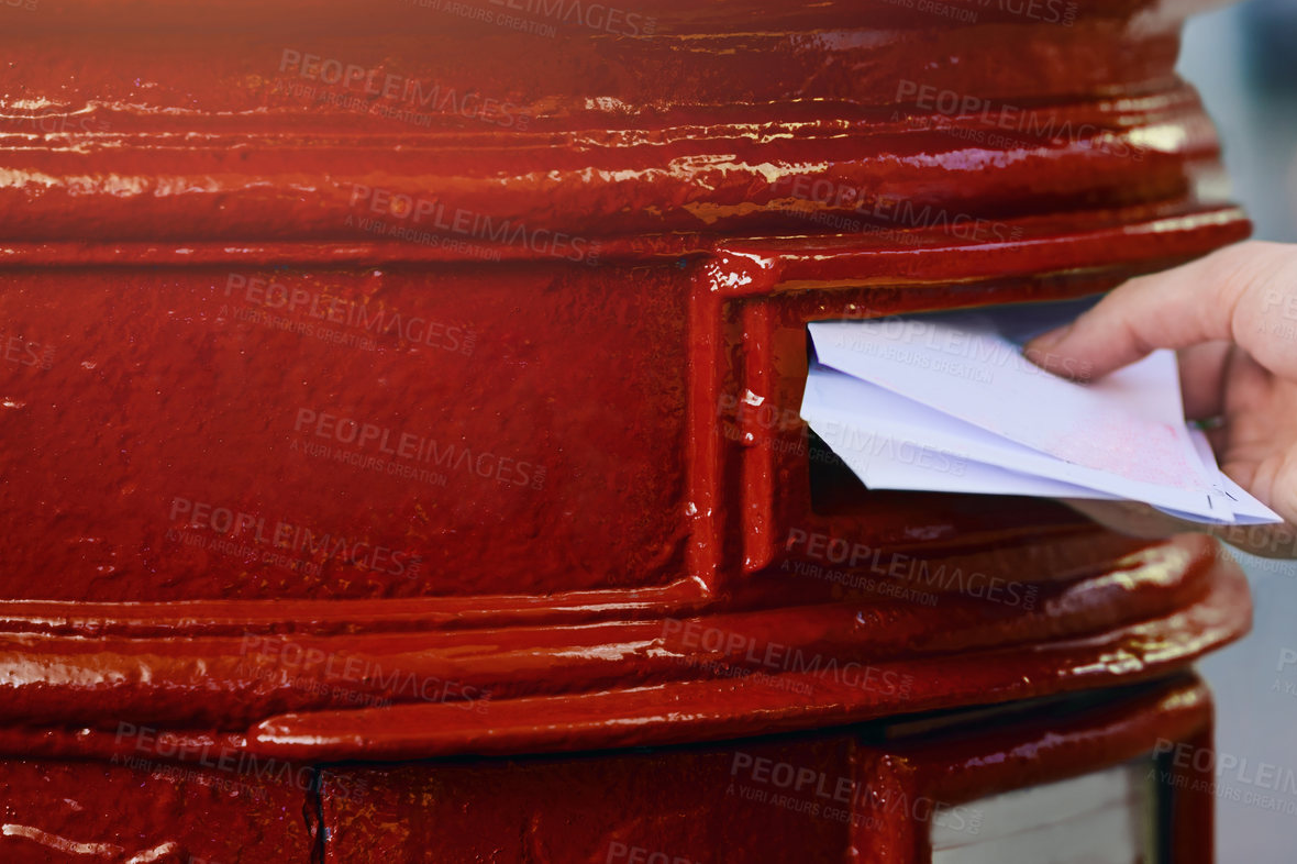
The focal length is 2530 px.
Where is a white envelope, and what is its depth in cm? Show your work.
Position in the image: (1009, 417)
Edges: (811, 367), (1276, 516)
Size in pixels = √((1276 - 811)² + (516 - 367)²) = 488 px
True size ≈ 15.2 cm
Distance = focal length · true size / size in pixels = 2530 · 15.2 / 488 = 78.8 cm
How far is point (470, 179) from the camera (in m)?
0.733
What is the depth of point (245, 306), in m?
0.736
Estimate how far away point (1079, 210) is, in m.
0.831
